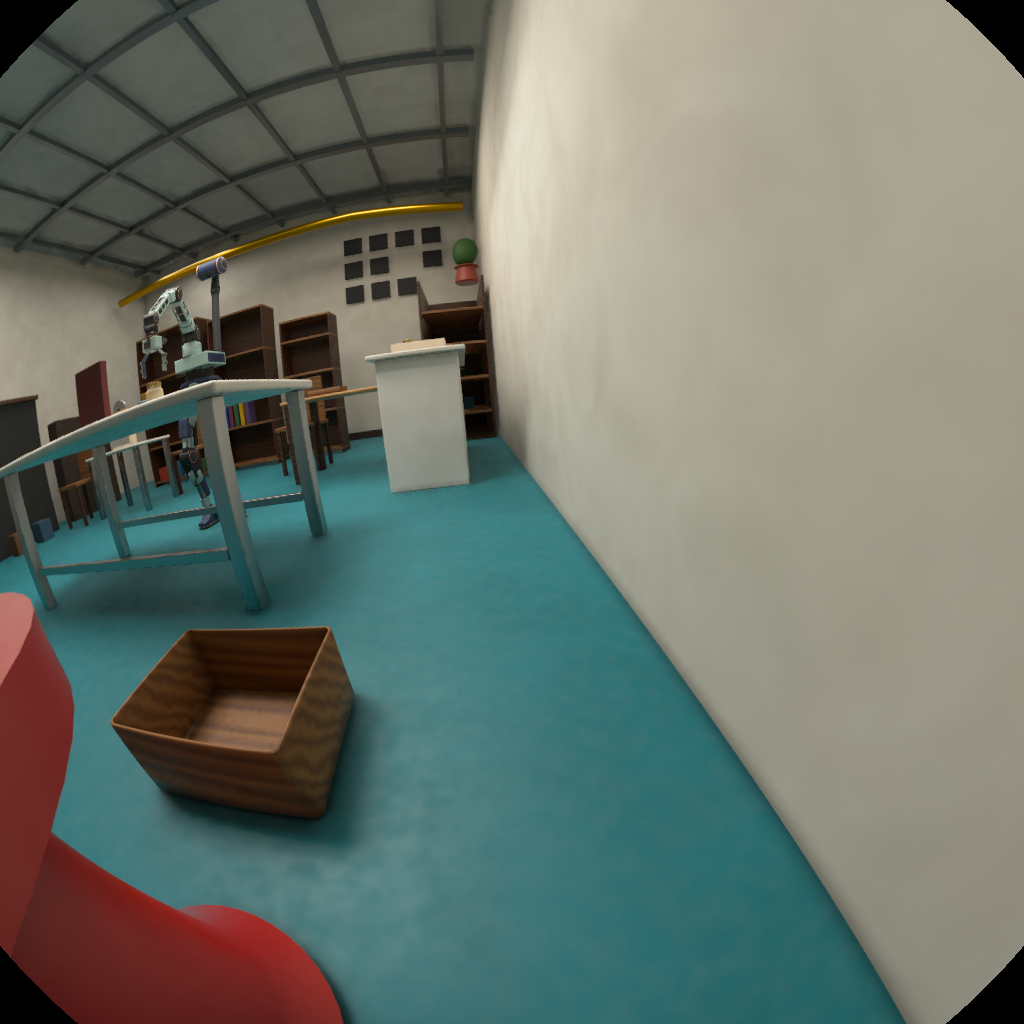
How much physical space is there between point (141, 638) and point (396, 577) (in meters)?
0.984

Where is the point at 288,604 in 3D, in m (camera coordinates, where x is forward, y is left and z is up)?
(1.173, 0.738, -0.305)

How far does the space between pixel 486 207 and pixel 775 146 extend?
4.108m

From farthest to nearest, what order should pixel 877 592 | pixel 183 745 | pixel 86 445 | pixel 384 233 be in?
1. pixel 384 233
2. pixel 86 445
3. pixel 183 745
4. pixel 877 592

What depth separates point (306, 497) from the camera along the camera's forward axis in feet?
5.658

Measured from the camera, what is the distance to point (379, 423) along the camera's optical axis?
605.7cm

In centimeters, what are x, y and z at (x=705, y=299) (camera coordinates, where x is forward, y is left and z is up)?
(52.8, -30.5, 33.5)

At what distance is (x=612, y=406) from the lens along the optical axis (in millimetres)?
1026

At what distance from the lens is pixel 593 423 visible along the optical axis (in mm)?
1207

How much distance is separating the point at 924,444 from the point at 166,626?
1.810 meters

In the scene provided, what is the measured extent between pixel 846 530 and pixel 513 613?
0.863 metres

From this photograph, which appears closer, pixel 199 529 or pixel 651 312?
pixel 651 312

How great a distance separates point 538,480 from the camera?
236.2 centimetres

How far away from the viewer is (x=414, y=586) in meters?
1.265

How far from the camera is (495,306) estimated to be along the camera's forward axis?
141.59 inches

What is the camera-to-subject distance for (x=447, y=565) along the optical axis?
1.403 metres

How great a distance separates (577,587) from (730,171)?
1.084 m

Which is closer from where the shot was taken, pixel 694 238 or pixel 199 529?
pixel 694 238

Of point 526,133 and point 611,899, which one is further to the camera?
point 526,133

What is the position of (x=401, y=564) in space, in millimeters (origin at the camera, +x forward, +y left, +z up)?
(1435, 404, -192)

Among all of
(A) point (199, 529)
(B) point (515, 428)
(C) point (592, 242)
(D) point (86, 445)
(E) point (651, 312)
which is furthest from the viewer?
(B) point (515, 428)

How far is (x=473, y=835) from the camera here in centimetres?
46.5

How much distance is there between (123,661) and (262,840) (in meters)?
0.908
